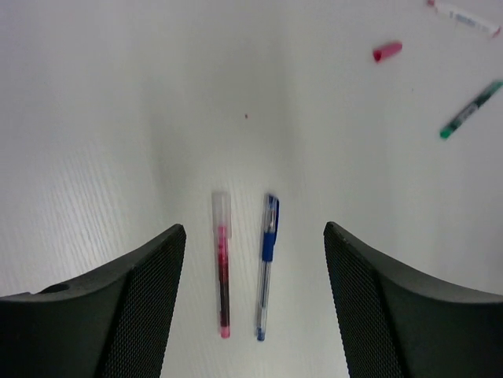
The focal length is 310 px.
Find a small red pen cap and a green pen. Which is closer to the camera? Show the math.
Small red pen cap: at (387, 50), depth ≈ 31.9 cm
Green pen: at (470, 109), depth ≈ 37.3 cm
Depths: 31.9 < 37.3
Closer: small red pen cap
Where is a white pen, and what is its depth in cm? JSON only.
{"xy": [464, 16], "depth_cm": 35.7}
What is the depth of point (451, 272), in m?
0.404
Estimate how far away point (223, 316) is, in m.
0.296
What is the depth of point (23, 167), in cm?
23.0
